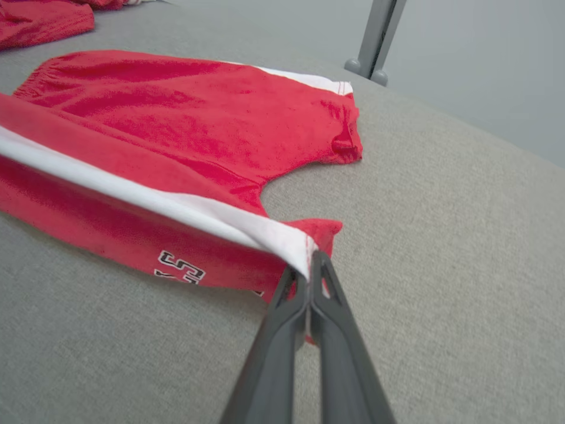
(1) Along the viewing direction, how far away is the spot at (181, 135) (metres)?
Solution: 0.261 metres
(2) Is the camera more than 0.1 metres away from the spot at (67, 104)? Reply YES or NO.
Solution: YES
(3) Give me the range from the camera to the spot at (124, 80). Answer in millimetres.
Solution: 297 millimetres
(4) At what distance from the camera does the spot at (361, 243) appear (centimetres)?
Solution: 22.3 centimetres
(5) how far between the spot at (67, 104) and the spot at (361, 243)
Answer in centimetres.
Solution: 27.0 centimetres
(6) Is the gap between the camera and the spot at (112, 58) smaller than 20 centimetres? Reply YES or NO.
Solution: NO
